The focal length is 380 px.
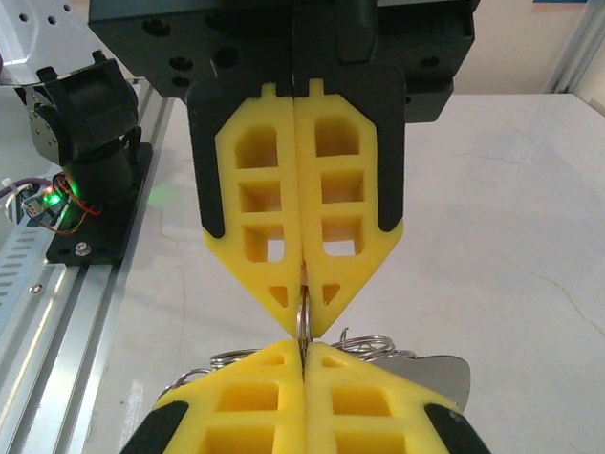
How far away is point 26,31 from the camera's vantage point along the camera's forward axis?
274 mm

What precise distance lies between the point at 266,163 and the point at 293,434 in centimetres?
6.9

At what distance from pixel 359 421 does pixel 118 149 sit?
378mm

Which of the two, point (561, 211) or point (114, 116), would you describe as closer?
point (114, 116)

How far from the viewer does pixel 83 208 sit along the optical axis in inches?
14.94

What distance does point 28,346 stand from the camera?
11.54 inches

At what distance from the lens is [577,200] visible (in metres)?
0.457

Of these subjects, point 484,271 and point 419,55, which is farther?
point 484,271

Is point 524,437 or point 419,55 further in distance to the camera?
point 524,437

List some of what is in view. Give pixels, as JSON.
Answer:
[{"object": "broad silver key blade", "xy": [443, 375]}]

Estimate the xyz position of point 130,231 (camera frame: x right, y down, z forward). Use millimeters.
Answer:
(-178, 5, 386)

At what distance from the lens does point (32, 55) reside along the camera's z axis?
27.9 centimetres

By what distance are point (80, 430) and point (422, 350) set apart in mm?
259

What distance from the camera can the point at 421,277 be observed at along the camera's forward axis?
1.186ft

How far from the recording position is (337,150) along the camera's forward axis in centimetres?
10.1

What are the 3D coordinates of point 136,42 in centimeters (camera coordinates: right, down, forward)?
(-4.4, -4.9, 9.8)

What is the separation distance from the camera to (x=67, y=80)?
0.299 metres

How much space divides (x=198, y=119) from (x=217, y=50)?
0.075 ft
